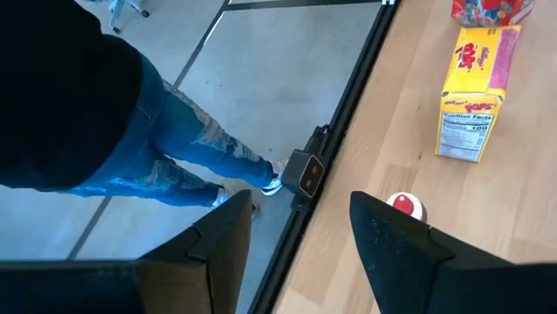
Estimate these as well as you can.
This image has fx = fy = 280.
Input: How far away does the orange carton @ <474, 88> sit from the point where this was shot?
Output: Approx. 8.4 inches.
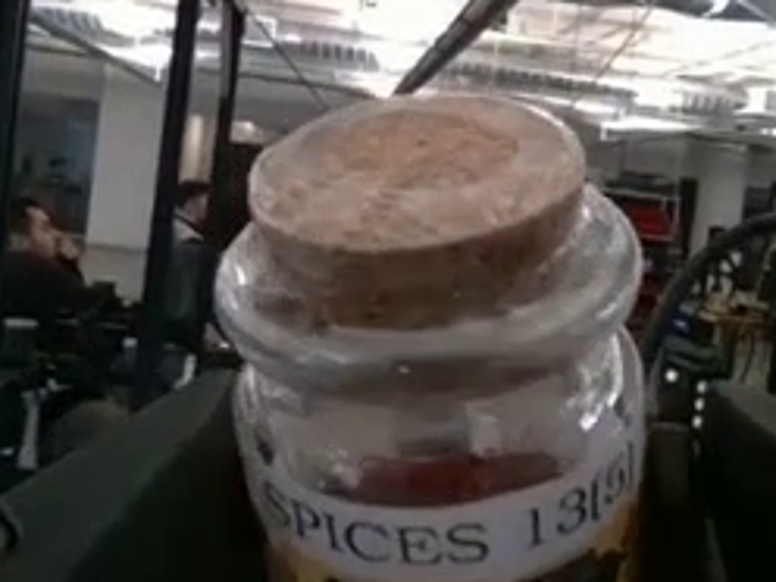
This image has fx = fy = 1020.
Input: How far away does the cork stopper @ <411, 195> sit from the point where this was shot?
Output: Approx. 3.4 inches.
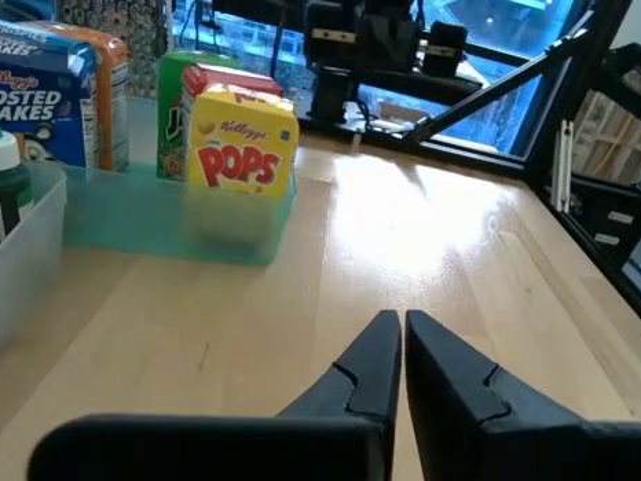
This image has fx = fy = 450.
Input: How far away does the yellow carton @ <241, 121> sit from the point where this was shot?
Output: Approx. 12.5 inches.
